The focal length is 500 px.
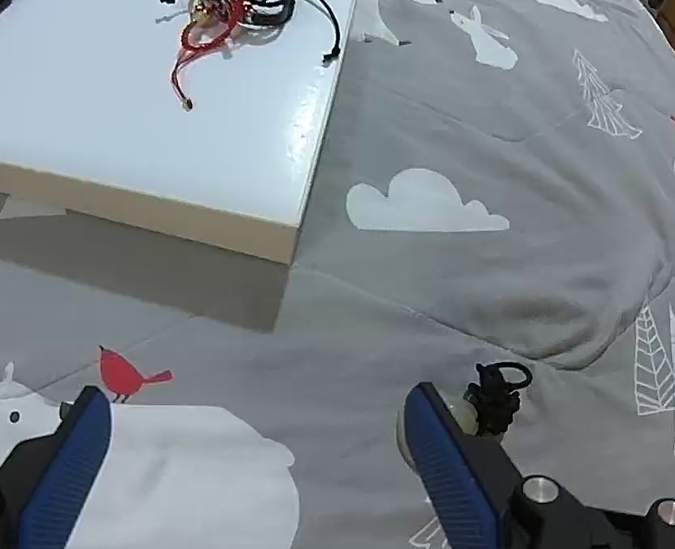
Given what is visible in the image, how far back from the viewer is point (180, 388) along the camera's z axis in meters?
0.18

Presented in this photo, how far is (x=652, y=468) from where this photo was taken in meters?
0.20

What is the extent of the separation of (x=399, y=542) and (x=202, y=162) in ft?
0.62

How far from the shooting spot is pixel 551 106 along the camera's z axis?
282mm

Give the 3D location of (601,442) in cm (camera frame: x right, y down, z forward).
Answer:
(12.8, 7.8, 20.5)

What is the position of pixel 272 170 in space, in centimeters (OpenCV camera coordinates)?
(-3.0, -4.9, 23.2)

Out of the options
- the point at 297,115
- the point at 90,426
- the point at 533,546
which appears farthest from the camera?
the point at 297,115

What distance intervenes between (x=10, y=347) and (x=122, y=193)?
0.08 metres

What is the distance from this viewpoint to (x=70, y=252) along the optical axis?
0.20 meters

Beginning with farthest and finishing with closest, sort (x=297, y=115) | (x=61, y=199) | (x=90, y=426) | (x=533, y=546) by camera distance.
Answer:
(x=297, y=115), (x=61, y=199), (x=90, y=426), (x=533, y=546)

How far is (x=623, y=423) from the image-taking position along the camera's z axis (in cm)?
21.1

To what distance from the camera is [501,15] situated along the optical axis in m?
0.31

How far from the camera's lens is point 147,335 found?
0.626 feet

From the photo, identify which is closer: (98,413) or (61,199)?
(98,413)

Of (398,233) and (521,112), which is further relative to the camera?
(521,112)

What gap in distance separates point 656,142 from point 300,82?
25.0 centimetres

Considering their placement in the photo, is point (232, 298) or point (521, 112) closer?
point (232, 298)

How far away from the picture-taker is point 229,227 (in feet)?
0.63

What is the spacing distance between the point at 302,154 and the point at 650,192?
22.0cm

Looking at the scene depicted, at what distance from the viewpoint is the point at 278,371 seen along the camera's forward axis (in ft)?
0.64

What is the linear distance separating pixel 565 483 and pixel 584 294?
0.09 m

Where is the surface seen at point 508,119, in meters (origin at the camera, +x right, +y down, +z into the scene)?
(0.102, -0.088, 0.270)

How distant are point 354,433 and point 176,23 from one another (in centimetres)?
24.8
